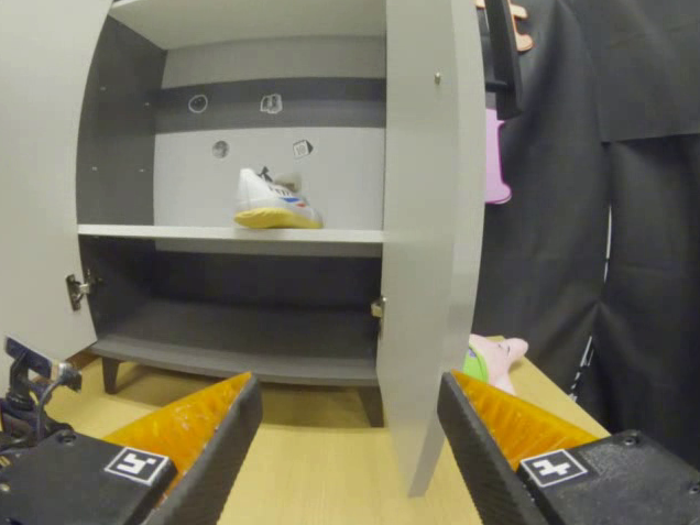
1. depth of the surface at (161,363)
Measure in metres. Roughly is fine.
0.43 metres, roughly.
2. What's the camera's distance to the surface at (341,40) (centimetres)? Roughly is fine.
60 centimetres or so.
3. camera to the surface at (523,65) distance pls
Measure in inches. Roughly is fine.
It's 32 inches away.
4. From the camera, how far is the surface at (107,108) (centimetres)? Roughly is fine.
45 centimetres from the camera.
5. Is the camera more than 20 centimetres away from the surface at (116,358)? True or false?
true
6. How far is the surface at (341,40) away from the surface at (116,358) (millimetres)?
The distance is about 796 millimetres.
